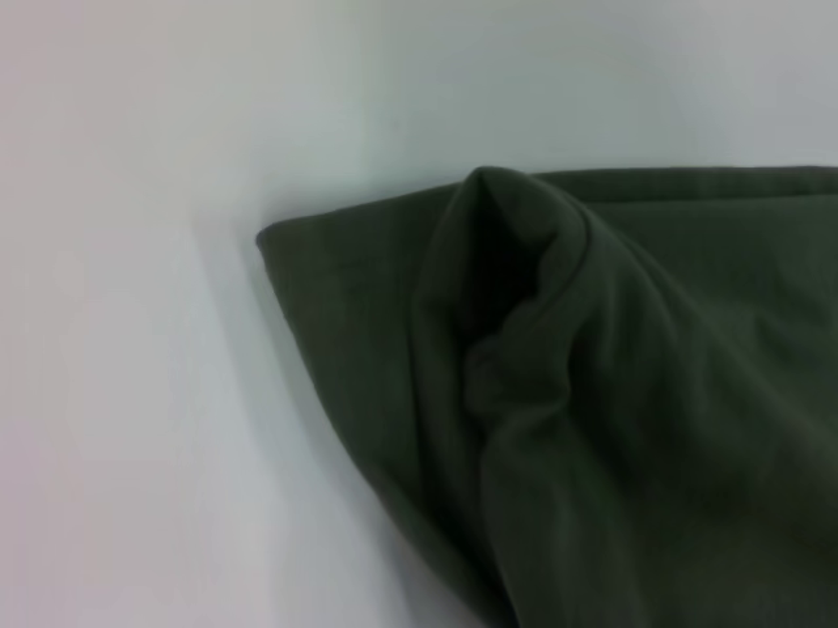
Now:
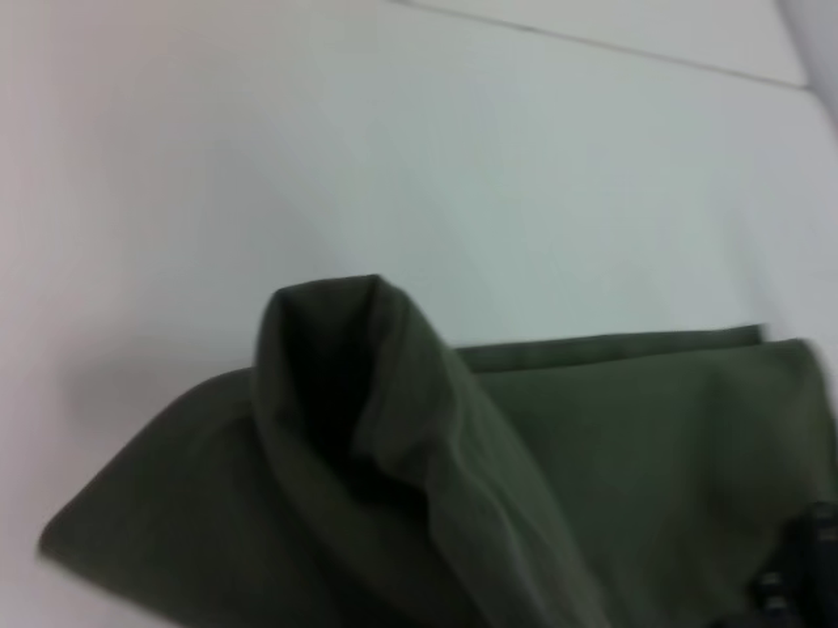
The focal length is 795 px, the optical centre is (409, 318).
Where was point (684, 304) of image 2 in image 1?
out of view
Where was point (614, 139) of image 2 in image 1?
out of view
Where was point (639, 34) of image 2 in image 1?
out of view
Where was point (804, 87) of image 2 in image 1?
out of view
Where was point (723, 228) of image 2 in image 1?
out of view
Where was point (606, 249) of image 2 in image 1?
out of view
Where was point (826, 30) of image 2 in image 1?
out of view
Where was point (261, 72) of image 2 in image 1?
out of view
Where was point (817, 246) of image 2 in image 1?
out of view
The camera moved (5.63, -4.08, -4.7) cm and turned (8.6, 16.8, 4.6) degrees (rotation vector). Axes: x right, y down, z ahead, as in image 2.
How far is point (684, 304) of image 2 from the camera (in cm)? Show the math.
Match in image 1: out of view, so can't triangulate
Depth by eye ≈ 52.8 cm
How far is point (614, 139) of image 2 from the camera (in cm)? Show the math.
Match in image 1: out of view, so can't triangulate
Depth by eye ≈ 54.9 cm
